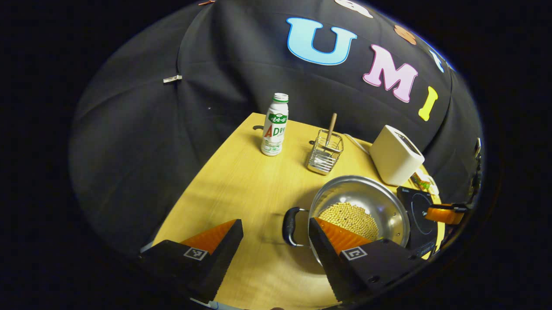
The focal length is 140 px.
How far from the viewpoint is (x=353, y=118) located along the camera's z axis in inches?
25.26

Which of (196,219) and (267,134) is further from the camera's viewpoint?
(267,134)

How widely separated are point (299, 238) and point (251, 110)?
635 millimetres

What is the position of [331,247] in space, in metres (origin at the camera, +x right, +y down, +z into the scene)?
(0.044, 0.082, 0.081)

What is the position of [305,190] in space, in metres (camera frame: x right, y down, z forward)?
(0.073, 0.100, 0.332)

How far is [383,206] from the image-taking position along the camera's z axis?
0.836 ft

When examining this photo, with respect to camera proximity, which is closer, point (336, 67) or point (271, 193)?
point (271, 193)

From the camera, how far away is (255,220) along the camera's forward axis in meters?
0.246

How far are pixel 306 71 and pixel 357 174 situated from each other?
539 millimetres

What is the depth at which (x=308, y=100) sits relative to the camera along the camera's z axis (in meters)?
0.617

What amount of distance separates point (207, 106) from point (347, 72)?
723mm

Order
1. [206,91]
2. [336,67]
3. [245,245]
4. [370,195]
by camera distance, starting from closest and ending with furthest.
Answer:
[245,245] < [370,195] < [336,67] < [206,91]

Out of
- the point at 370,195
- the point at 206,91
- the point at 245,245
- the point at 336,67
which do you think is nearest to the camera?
the point at 245,245

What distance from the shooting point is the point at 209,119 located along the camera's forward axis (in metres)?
0.669

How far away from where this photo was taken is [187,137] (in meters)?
0.662

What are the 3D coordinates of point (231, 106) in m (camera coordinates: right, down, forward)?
(-0.222, -0.279, 0.637)

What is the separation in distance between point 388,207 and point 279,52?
2.478ft

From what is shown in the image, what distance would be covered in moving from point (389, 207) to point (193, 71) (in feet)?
3.184

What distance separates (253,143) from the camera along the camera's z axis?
453mm

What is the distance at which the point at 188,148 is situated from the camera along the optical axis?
2.250 feet

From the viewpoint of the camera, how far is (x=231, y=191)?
0.289 m

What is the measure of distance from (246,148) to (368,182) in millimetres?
361

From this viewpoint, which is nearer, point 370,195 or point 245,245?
point 245,245
